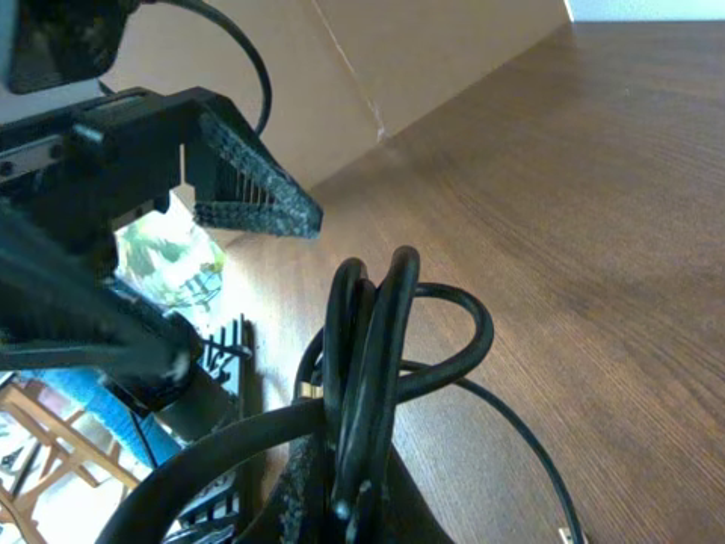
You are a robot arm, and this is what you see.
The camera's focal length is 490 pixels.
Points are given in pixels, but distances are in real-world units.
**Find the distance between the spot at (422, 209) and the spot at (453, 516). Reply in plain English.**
Straight line: 42.9 centimetres.

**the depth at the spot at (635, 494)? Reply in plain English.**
Roughly 27.9 centimetres from the viewpoint.

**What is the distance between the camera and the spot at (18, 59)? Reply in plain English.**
Looks like 14.4 centimetres.

